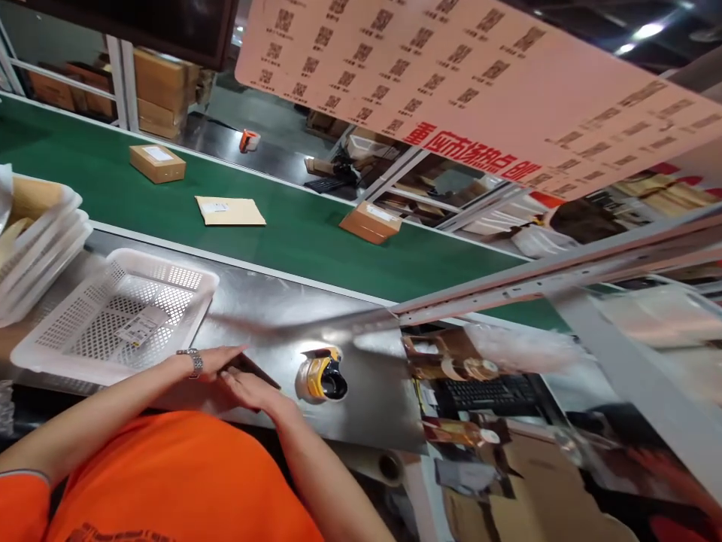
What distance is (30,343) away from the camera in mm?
242

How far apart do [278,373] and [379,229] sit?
39.90 inches

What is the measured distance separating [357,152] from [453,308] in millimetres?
1667

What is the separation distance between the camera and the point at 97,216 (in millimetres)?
635

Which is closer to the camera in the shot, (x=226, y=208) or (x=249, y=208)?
(x=226, y=208)

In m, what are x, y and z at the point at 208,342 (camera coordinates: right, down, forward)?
(-0.389, 0.269, 0.561)

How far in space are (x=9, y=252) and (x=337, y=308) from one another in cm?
95.2

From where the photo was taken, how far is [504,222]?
2408 mm

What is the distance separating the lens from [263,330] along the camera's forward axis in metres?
0.724

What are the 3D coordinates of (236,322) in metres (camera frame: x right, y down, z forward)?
(-0.357, 0.219, 0.669)

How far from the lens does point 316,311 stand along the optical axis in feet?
2.966

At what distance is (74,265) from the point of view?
42.7 centimetres

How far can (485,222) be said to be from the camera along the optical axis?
2.289 meters

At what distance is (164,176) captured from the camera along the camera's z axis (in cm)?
78.7

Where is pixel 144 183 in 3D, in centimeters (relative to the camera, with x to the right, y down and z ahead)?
(-91.2, -54.6, 78.4)

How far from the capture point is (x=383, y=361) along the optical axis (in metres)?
0.978

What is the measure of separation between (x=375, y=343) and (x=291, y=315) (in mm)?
348

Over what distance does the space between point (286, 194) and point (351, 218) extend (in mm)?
399

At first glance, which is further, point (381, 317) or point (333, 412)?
point (381, 317)

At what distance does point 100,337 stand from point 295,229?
3.180ft

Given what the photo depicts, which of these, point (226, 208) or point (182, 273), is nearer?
point (182, 273)

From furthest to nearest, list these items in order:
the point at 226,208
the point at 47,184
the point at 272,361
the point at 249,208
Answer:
the point at 249,208 > the point at 226,208 > the point at 272,361 > the point at 47,184

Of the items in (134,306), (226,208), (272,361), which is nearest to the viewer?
(134,306)
